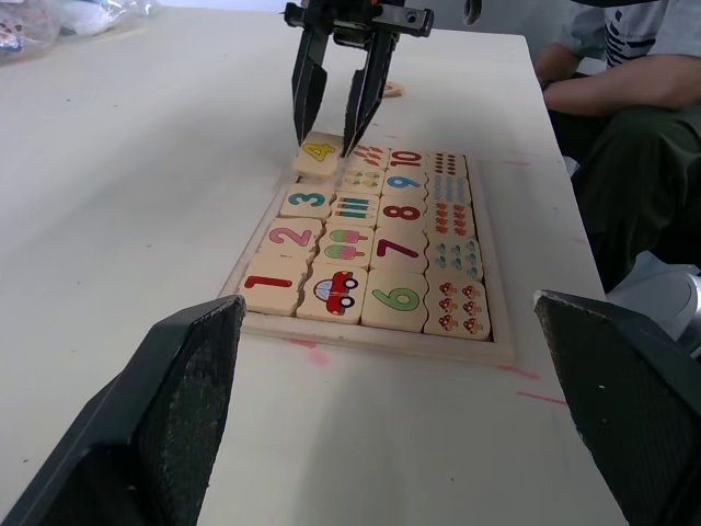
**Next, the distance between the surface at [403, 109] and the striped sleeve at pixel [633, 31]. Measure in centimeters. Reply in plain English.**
The distance separating the surface at [403, 109] and the striped sleeve at pixel [633, 31] is roughly 74.5 centimeters.

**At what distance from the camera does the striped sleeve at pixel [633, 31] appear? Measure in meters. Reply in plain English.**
Measured from the camera, the striped sleeve at pixel [633, 31] is 0.847 meters away.

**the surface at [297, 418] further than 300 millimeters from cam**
no

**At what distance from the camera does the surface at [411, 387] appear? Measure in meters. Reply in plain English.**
The surface at [411, 387] appears at a camera distance of 0.165 meters.

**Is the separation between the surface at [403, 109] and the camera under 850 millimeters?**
yes

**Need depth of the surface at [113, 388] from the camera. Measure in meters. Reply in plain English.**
The surface at [113, 388] lies at roughly 0.062 meters from the camera.

